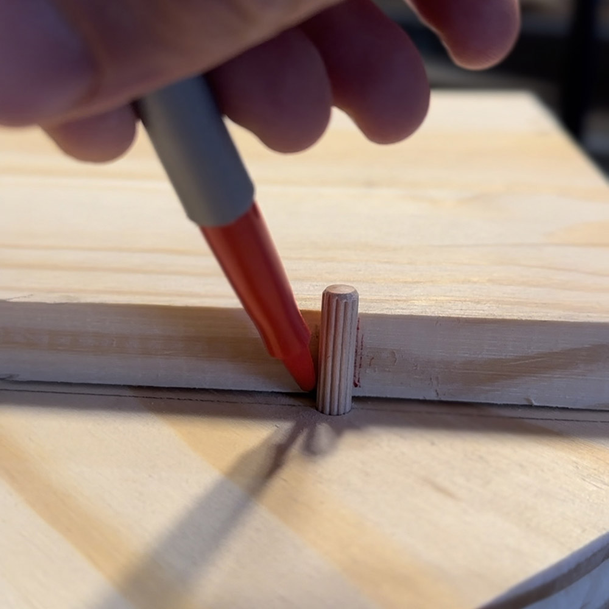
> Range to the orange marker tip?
249 mm.
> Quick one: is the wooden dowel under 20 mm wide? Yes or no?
Yes.
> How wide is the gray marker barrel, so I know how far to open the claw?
14 mm.
